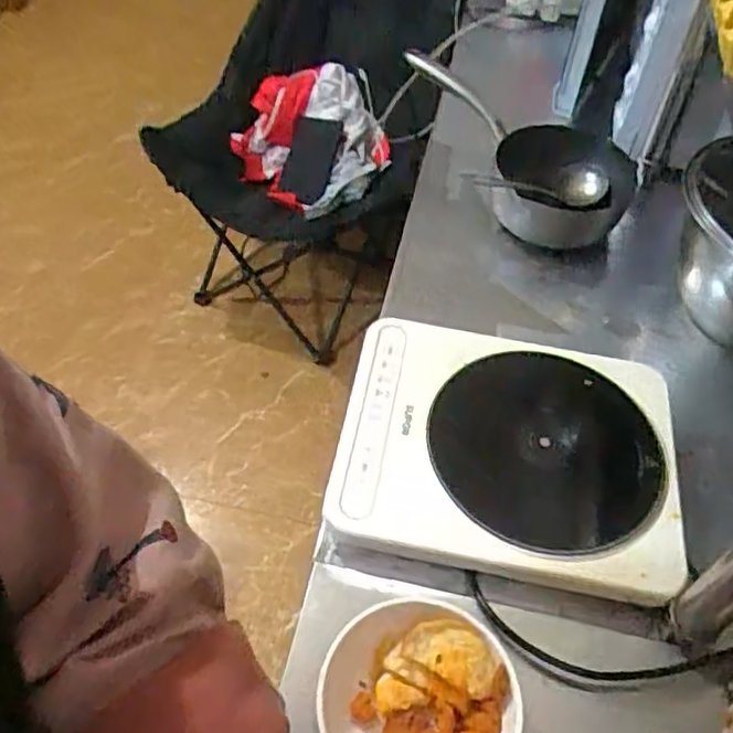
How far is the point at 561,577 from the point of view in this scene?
1.926ft

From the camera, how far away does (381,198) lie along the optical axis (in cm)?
140.9

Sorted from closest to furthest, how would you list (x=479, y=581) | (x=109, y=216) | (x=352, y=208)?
(x=479, y=581) < (x=352, y=208) < (x=109, y=216)

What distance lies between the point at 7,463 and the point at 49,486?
23 millimetres

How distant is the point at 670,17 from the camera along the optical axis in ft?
2.971

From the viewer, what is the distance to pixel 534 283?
0.859 m

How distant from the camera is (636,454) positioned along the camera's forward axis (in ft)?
2.096

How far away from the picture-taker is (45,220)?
202.3cm

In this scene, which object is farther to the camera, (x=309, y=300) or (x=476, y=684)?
(x=309, y=300)

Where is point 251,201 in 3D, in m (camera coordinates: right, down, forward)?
(-0.251, -0.360, 1.545)

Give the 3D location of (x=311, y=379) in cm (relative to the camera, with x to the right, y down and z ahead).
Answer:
(-12.1, 2.8, 156.6)

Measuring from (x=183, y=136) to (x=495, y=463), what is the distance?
3.846ft

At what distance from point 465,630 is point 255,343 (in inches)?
47.26

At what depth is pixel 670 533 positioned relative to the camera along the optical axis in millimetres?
609

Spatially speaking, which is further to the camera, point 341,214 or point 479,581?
point 341,214

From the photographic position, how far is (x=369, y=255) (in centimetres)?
155.4

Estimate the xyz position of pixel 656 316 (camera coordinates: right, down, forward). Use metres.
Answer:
(0.336, -0.058, 0.822)

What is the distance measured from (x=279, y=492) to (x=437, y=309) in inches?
30.40

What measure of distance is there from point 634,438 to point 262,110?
1.296m

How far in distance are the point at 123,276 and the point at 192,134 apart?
0.448m

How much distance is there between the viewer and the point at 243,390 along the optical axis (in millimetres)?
1571

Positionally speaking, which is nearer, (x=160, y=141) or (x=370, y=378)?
(x=370, y=378)

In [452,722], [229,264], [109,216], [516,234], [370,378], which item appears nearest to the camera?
[452,722]
